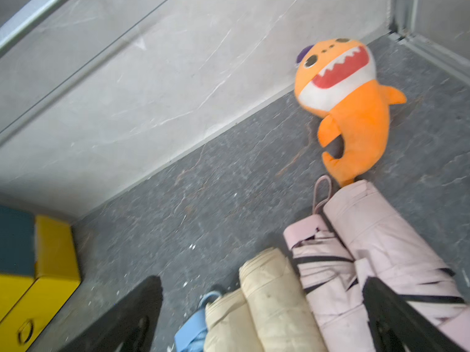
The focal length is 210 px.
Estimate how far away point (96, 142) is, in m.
0.438
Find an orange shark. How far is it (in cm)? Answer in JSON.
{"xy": [339, 91], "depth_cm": 28.8}
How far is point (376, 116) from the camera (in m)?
0.269
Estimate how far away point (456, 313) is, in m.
0.175
